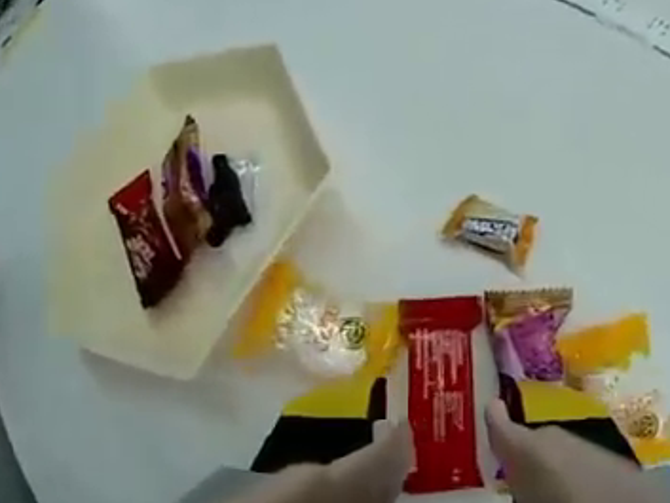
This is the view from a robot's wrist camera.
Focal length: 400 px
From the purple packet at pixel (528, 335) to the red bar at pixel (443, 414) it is 4.7 cm.
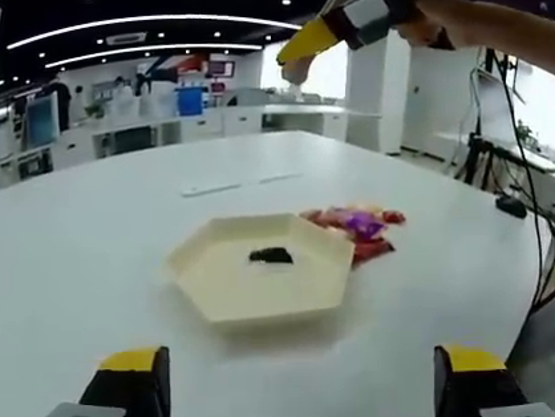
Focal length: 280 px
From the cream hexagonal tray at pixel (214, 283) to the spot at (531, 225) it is 68.9 cm.
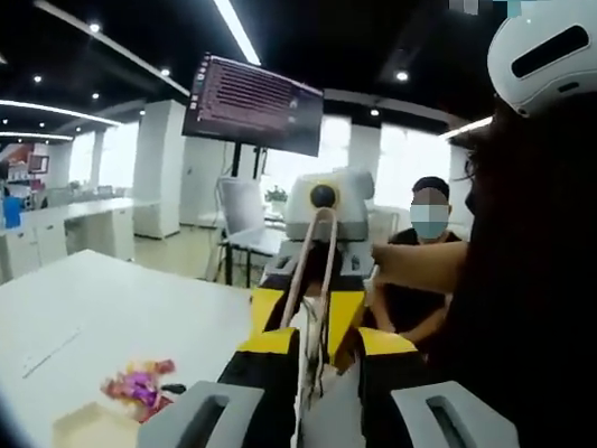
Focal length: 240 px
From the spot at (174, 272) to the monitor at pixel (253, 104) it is 232.8 cm.
